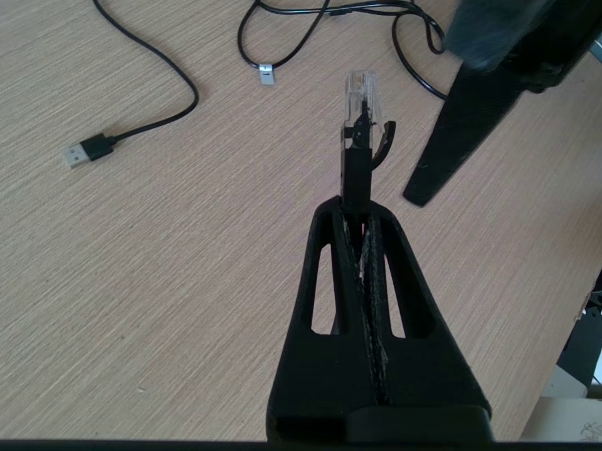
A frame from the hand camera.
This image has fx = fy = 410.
Query: the point at (165, 361) further from lens than the point at (361, 197)
Result: Yep.
Query: Determine whether the point at (248, 260) is located at a distance greater than 6.9 inches from the camera.
Result: Yep.
Query: When you look at this picture and think about how far things are from the camera, which would you say is nearer, the point at (102, 20) or the point at (144, 386)?
Result: The point at (144, 386).
Query: Determine whether the point at (572, 254) is positioned farther from the camera than the point at (95, 326).
Result: Yep.
Query: How far off is the point at (102, 20) from the point at (144, 386) (inches)?
Result: 10.5 inches.
Query: How far would I have to move to get from the point at (572, 254) to the point at (248, 260) in a straight line (inches)?
Result: 12.1 inches.
Query: How far off is the point at (361, 197) from the point at (165, 361) (inches)?
Result: 7.5 inches.
